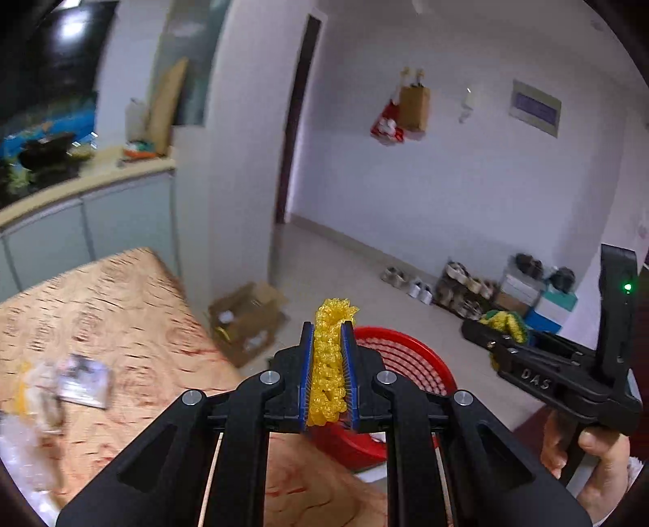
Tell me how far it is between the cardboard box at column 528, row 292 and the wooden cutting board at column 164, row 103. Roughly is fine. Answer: About 2.15m.
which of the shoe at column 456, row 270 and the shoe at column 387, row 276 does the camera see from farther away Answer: My answer is the shoe at column 387, row 276.
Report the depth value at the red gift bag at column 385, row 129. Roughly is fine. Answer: Roughly 1.51m from the viewpoint.
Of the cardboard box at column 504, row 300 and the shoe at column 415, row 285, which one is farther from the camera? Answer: The more distant is the shoe.
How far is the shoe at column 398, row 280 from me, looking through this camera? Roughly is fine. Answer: 1.71m or so.
